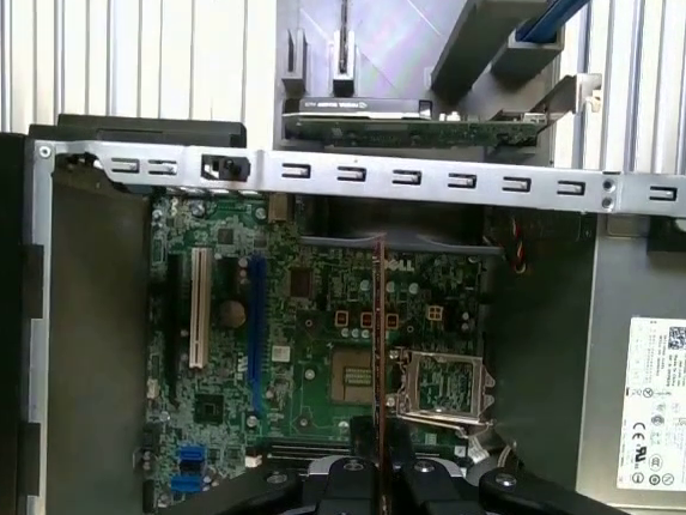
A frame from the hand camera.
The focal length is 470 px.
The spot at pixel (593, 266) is 6.1 inches above the tabletop.
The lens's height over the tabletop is 14.2 inches.
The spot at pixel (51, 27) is 0.0 inches above the tabletop.
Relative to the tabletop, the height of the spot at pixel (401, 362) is 0.7 inches.
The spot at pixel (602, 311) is 6.1 inches above the tabletop.
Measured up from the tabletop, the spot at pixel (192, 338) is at 1.1 inches.
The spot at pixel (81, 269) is 3.7 inches above the tabletop.
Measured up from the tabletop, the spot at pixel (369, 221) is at 6.0 inches.
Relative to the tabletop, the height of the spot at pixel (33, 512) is 6.4 inches.
